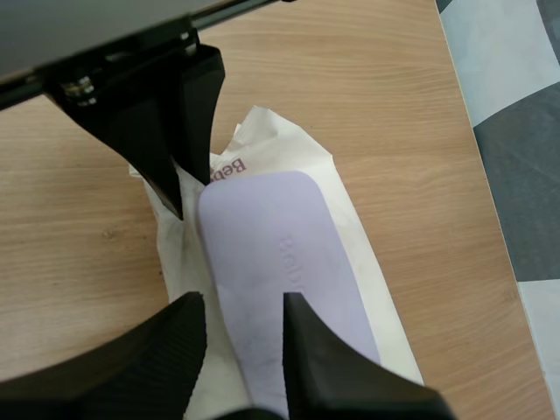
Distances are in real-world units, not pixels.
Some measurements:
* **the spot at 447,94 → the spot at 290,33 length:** 167 mm.
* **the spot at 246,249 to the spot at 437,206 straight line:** 211 mm.
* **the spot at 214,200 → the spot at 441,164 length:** 238 mm.
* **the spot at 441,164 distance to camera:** 308 mm.
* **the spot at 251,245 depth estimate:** 152 mm.
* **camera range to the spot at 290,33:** 284 mm.
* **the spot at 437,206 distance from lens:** 295 mm.
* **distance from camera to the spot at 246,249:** 150 mm.
